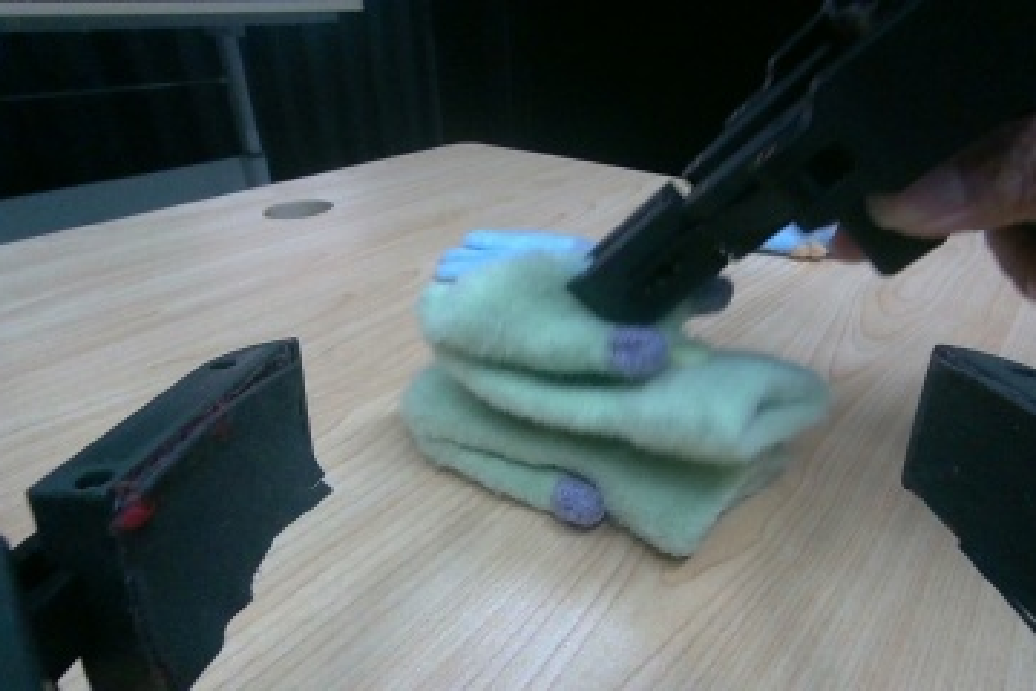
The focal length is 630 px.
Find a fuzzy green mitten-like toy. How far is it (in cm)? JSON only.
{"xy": [620, 424], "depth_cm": 16.1}
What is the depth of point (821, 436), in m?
0.214
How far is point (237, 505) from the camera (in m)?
0.079
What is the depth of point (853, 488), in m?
0.191
